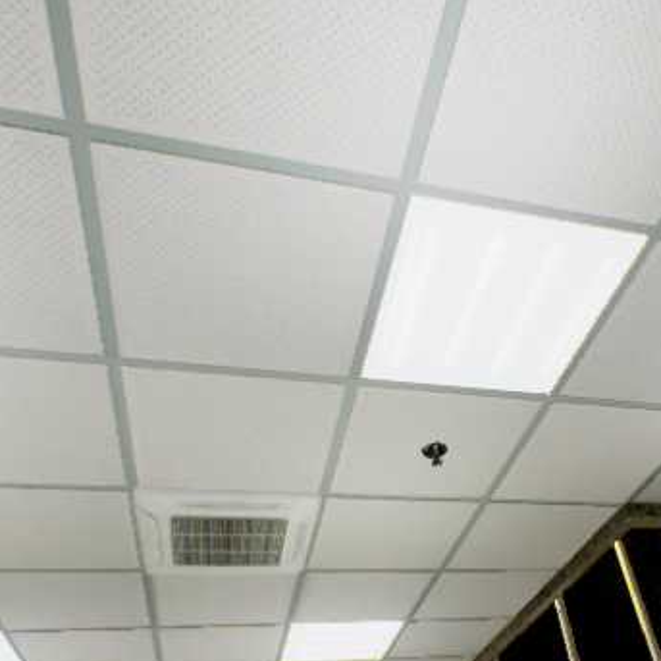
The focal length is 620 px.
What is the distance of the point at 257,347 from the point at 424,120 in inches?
45.9

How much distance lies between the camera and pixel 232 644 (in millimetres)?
5139

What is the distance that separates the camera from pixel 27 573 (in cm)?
403

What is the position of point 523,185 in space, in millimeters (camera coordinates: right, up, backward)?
(681, 495, -2129)

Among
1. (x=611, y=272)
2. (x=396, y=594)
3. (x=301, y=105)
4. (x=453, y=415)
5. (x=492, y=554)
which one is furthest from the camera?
(x=396, y=594)

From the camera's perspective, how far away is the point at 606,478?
11.5 feet

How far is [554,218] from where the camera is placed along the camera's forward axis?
2.23 m

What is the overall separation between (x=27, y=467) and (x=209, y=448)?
2.85 ft

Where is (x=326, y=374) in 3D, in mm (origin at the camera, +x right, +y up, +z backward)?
(1, -211, -2796)

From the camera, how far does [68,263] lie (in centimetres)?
237

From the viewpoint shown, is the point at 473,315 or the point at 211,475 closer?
the point at 473,315

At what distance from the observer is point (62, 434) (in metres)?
3.06

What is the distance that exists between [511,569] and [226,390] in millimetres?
2853

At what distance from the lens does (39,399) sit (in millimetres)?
2883

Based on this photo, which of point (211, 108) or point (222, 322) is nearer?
point (211, 108)

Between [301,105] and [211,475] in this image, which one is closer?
[301,105]

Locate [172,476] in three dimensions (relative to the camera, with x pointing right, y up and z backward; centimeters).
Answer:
(-80, -78, -333)

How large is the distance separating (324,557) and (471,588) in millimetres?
1350

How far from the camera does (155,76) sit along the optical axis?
6.30 feet

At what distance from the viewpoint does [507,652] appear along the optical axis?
26.0 ft

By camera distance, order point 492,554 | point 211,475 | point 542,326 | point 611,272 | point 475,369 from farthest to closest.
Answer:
point 492,554 > point 211,475 > point 475,369 > point 542,326 > point 611,272

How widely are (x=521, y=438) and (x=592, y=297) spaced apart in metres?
1.02

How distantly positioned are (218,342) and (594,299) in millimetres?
1577
